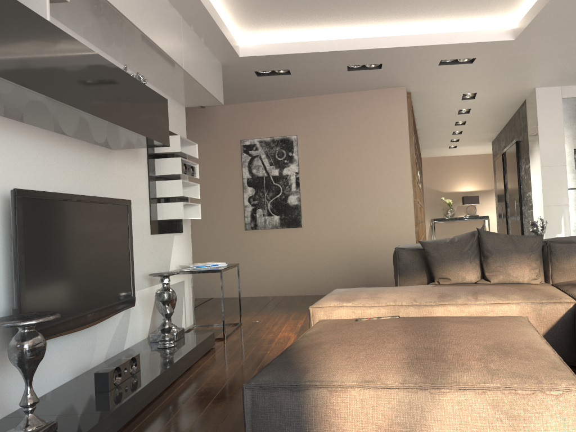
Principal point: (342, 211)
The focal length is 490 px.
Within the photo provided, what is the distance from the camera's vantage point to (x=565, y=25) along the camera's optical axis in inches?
170

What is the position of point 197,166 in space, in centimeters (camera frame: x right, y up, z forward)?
(-130, 40, 444)

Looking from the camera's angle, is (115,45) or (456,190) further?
(456,190)

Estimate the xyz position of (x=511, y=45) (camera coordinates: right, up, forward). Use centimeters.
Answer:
(163, 159, 477)

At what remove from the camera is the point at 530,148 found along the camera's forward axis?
693cm

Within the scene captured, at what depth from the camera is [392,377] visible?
155 centimetres

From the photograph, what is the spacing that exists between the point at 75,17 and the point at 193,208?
6.56 feet

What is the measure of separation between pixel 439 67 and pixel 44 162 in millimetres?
4012

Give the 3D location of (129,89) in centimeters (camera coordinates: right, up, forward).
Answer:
(-118, 67, 275)

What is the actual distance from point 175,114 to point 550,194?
4.65 m

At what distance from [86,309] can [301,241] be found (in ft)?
12.1

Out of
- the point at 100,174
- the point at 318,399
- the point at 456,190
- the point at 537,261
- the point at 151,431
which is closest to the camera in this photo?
the point at 318,399

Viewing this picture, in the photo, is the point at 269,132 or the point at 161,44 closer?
the point at 161,44

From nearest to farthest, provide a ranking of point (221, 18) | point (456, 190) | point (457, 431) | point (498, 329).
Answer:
point (457, 431), point (498, 329), point (221, 18), point (456, 190)

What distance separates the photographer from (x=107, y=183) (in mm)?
3225

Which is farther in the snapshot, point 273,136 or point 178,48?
point 273,136

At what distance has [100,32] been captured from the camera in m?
2.96

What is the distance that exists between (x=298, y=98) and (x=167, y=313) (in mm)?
3683

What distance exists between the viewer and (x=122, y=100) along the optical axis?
266cm

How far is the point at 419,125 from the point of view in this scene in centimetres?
861

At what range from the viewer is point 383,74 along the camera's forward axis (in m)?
5.48

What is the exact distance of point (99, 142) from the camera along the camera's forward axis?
9.91 feet

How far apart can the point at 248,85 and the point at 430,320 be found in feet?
13.8
